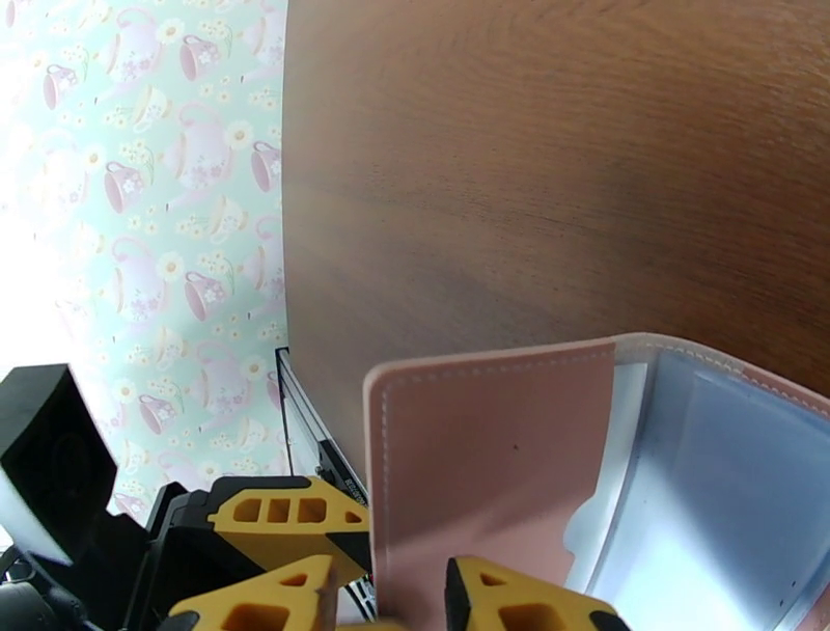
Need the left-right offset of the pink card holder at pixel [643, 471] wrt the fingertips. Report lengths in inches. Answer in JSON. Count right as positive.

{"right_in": 2.6}

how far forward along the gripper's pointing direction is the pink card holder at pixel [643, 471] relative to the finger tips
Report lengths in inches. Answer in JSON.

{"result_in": 0.9}

